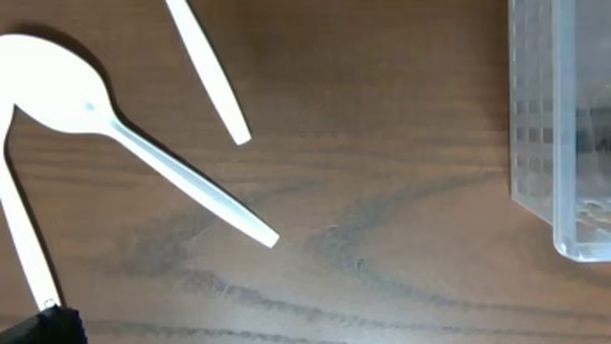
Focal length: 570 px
Prompt: Quick one: depth of the point at x=362, y=198 in millimetres? Digits only.
Response: 299

Prompt: Quick one: depth of the point at x=264, y=95 in millimetres? Digits only.
Response: 295

Prompt: Quick one: depth of the point at x=198, y=51 in millimetres? Digits only.
Response: 293

Prompt: Quick one: depth of the point at x=311, y=14 in millimetres? Digits only.
Response: 291

Prompt: Quick one: depth of the point at x=247, y=268 in millimetres? Digits only.
Response: 302

Prompt: Quick one: depth of the point at x=93, y=343 in millimetres? Digits only.
Response: 307

Prompt: At what distance from the camera does the point at x=74, y=212 appear in millimetres? Digits only.
Response: 301

